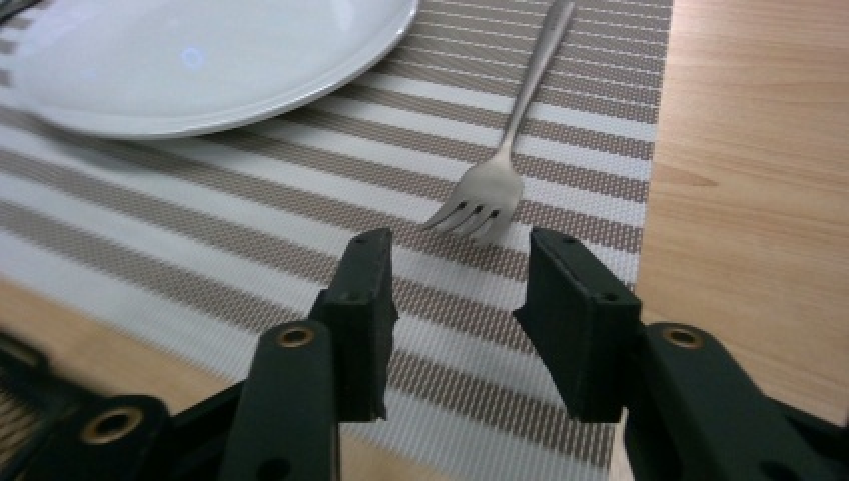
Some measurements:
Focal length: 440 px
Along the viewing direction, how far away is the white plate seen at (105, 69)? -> approx. 22.1 cm
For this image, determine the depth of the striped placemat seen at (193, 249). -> approx. 15.4 cm
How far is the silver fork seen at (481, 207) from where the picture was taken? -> approx. 15.7 cm
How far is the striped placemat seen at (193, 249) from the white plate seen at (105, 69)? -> approx. 13.9 cm
